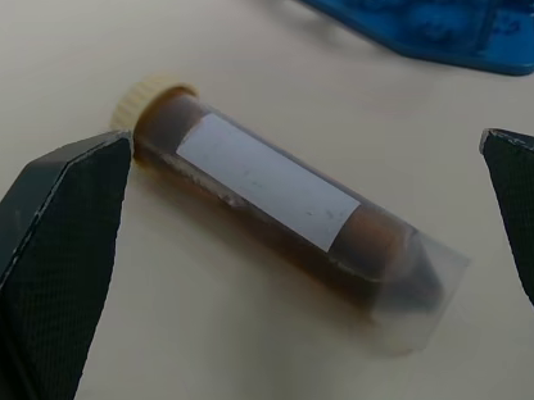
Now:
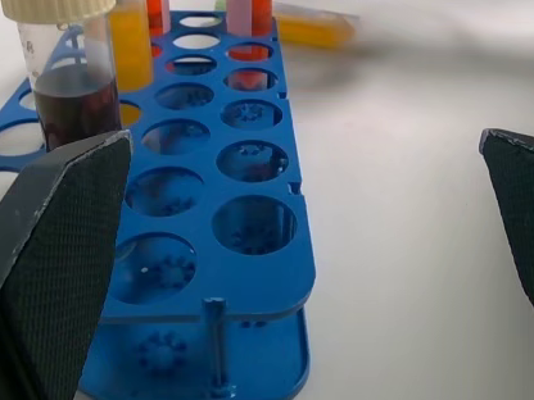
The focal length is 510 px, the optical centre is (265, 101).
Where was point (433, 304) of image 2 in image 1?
out of view
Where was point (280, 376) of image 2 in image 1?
[521, 61]
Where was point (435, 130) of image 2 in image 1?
out of view
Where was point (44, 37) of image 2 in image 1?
out of view
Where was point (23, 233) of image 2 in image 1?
on the gripper
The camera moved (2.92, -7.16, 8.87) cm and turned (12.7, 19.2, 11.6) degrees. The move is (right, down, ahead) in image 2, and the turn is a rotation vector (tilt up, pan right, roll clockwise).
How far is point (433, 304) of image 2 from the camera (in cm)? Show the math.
Match in image 1: out of view, so can't triangulate
Depth by eye ~ 19.7 cm
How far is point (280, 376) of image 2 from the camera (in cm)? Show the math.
Match in image 1: (521, 61)
Lens distortion: small
Corrected for the turn = (521, 61) rotated by (-12.7, -19.2, -11.6) degrees = (331, 144)
Shift in y = 144 - 376 = -232 px
Pixels from centre = 144 - 101 = 43 px
Depth = (focal length * move down - pixels from centre * move ahead) / shift = (510 * (-7.16) - 43 * 8.87) / (-232) = (-3651.6 - 381.41) / (-232) = -4033.01 / (-232) = 17.4 cm
